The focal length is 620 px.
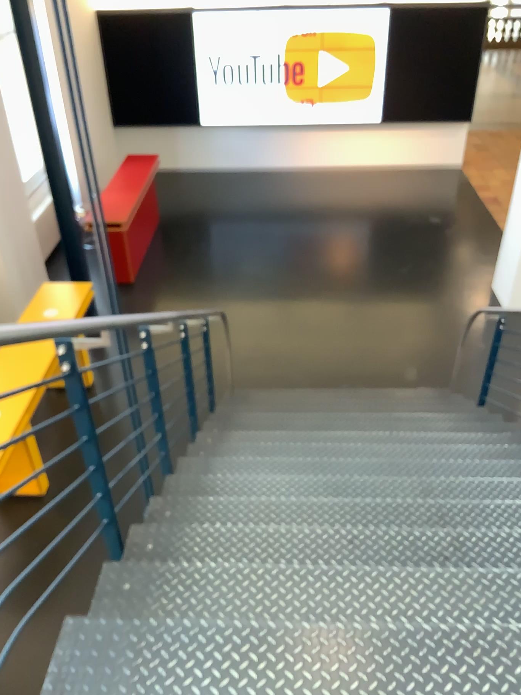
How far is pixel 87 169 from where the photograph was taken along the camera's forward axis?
85.8 inches

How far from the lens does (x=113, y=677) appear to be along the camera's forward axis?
149 cm

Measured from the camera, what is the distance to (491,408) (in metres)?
4.74

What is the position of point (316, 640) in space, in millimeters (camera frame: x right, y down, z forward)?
(142, 738, 1574)

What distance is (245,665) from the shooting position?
1505 mm

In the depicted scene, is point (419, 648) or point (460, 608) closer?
point (419, 648)

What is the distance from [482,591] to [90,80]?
204 cm

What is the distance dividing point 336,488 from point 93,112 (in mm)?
1844

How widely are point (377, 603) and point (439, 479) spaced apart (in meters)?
1.27

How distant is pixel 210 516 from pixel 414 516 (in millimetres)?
801

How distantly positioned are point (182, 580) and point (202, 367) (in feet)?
8.11

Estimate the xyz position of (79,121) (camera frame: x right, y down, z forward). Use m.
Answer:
(-0.62, -0.77, 2.10)

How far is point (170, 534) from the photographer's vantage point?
7.57ft

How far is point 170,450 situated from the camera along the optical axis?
137 inches

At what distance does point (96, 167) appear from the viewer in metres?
2.19

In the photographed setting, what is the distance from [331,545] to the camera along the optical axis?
2.18 meters

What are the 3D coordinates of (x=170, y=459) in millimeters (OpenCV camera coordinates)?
(-488, 609, 3377)

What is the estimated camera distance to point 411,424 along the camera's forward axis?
13.8 ft

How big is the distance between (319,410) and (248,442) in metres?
0.99
